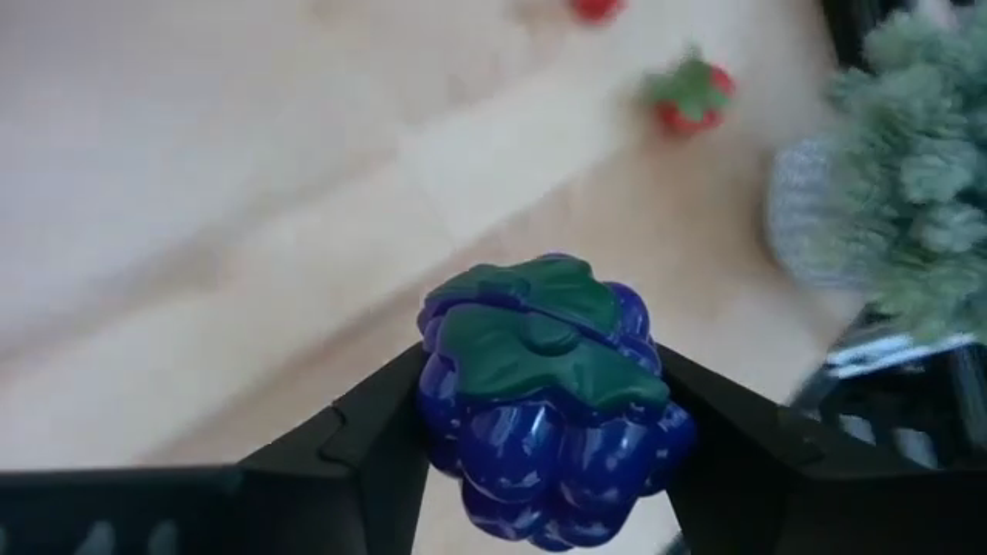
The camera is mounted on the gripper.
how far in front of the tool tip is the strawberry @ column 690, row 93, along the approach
about 15.3 centimetres

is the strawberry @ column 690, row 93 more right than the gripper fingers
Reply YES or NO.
YES

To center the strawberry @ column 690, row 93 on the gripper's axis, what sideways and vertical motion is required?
right: 8.0 centimetres; up: 5.9 centimetres

